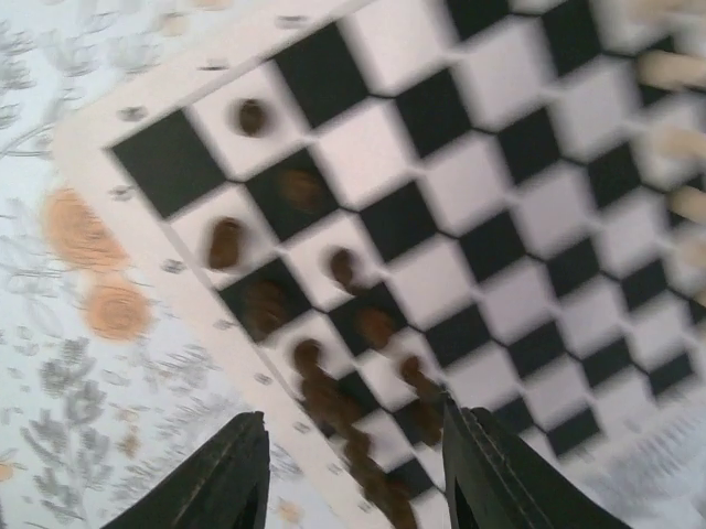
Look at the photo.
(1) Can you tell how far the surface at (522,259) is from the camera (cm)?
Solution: The camera is 25.1 centimeters from the surface at (522,259).
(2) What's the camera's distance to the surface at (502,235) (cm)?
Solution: Somewhere near 24.4 centimeters.
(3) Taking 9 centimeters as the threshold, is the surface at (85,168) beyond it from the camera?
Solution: yep
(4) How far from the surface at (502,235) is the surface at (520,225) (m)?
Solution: Somewhere around 0.011 meters.
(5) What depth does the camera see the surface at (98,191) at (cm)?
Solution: Close to 19.7 centimeters.
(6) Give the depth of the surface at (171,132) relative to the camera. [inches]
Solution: Roughly 7.7 inches.
